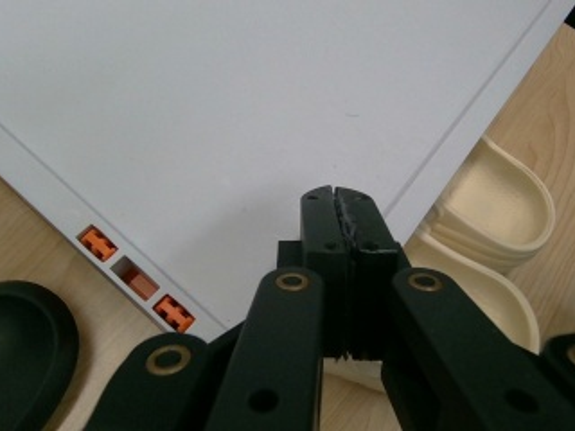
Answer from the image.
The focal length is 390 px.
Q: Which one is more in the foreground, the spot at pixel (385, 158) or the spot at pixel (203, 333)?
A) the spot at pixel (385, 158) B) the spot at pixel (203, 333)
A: B) the spot at pixel (203, 333)
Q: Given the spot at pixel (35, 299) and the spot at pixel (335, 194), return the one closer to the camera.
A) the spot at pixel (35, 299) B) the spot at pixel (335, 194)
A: B) the spot at pixel (335, 194)
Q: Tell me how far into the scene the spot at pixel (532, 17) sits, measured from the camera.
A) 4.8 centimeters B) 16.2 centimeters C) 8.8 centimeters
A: B) 16.2 centimeters
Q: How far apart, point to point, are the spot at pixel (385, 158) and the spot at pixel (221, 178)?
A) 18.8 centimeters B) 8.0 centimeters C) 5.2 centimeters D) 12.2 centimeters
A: C) 5.2 centimeters
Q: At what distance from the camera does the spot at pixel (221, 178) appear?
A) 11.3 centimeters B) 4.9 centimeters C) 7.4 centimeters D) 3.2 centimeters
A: A) 11.3 centimeters
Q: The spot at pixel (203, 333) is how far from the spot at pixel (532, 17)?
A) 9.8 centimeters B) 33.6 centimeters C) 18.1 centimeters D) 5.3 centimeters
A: C) 18.1 centimeters
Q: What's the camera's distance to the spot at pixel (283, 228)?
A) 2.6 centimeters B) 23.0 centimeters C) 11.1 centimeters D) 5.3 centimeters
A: C) 11.1 centimeters
